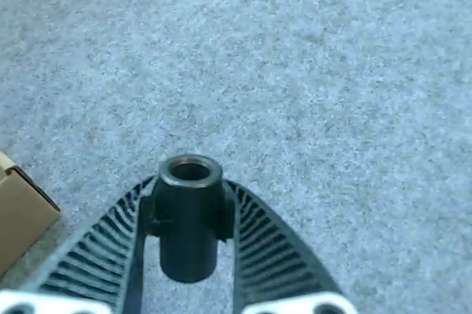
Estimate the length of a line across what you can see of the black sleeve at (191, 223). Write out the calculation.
Actual span: about 4.1 cm
Opposite edges: (191, 154), (191, 283)
Span in the image = 283 - 154 = 129 px
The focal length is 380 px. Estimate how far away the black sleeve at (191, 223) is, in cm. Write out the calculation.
Distance = focal length * actual span / span in the image = 380 * 4.1 / 129 = 12.1 cm
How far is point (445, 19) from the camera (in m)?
0.264
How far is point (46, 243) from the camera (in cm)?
19.3
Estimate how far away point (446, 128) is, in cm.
21.2
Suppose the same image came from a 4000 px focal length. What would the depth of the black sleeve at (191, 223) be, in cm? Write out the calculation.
Distance = focal length * actual span / span in the image = 4000 * 4.1 / 129 = 127.1 cm
